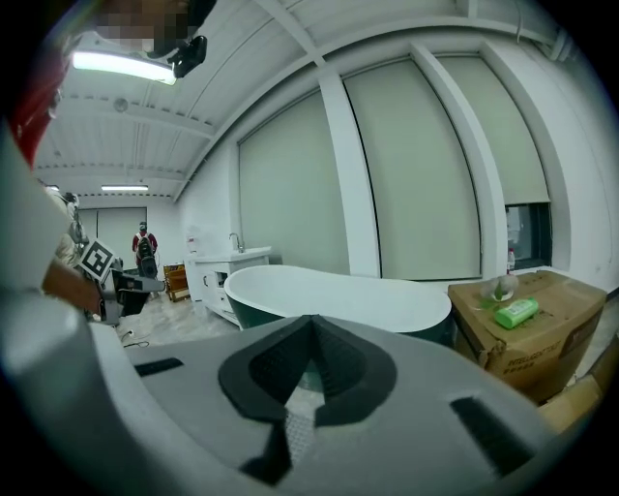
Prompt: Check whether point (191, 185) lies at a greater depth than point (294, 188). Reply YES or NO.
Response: YES

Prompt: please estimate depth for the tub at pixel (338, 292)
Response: I'd estimate 101 centimeters.

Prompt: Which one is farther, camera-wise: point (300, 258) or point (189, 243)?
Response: Point (189, 243) is the more distant one.

